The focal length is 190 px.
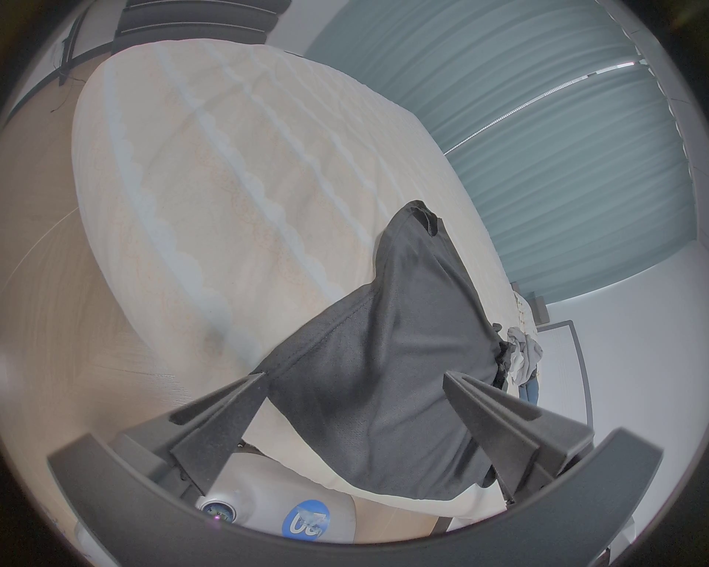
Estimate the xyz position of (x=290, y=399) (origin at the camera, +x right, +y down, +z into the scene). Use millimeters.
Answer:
(-39, 72, 104)

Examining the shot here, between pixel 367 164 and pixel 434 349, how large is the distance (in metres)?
0.27

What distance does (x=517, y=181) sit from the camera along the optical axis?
1.04 metres

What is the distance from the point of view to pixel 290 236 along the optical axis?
0.14 m

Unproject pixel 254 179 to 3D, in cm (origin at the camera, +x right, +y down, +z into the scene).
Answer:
(-8.0, -8.4, 13.3)

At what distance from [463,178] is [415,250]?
149.2 cm

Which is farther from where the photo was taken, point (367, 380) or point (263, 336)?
point (367, 380)

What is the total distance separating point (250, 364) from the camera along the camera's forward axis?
0.10 metres

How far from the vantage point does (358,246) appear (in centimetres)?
18.9

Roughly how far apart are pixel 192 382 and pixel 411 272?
0.763ft

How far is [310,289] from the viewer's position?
14.2 centimetres

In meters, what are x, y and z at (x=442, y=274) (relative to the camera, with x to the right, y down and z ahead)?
(0.143, -0.014, 0.290)

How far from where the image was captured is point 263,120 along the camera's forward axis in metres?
0.15

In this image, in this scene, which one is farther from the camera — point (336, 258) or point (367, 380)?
point (336, 258)

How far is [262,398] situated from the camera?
8.7 centimetres

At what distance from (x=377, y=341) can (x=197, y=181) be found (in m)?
0.19

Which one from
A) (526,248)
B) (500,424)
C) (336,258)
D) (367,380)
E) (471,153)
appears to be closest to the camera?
(500,424)

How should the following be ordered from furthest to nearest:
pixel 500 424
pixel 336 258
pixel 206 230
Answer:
pixel 336 258, pixel 206 230, pixel 500 424

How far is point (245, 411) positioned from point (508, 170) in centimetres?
177.6

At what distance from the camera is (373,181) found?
0.24 metres

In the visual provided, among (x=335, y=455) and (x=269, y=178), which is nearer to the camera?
(x=335, y=455)

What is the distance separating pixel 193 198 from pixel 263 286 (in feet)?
0.26

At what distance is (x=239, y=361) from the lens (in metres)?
0.10
